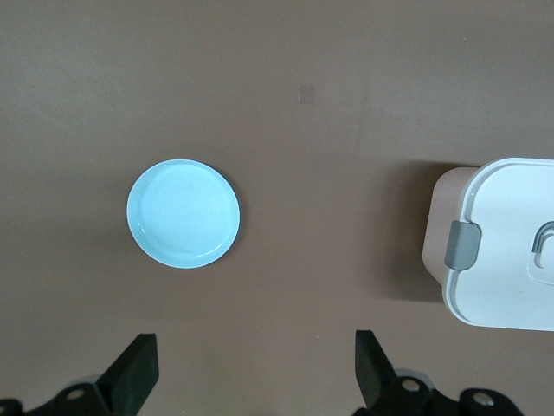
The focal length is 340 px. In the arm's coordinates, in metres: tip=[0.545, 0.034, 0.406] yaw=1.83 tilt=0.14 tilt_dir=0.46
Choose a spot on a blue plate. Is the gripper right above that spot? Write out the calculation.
Blue plate: pixel (183, 213)
Spot straight below the gripper: (266, 193)
Gap right in the picture ≈ -0.141 m
Gap up in the picture ≈ -0.031 m
Picture right, in the arm's axes = (cos(yaw), sin(yaw)) = (cos(1.83), sin(1.83)) = (-0.256, 0.967)
Picture up, in the arm's axes = (-sin(yaw), cos(yaw)) = (-0.967, -0.256)
Move = gap right × picture right + gap up × picture up = -0.141 × (-0.256, 0.967) + (-0.031) × (-0.967, -0.256) = (0.066, -0.128) m
Target = tip + move = (0.545, 0.034) + (0.066, -0.128) = (0.611, -0.094) m
Distance to move = √(0.066² + (-0.128)²) = 0.144 m
Lined up (within 0.02 m)? 0.144 ≥ 0.02, so no
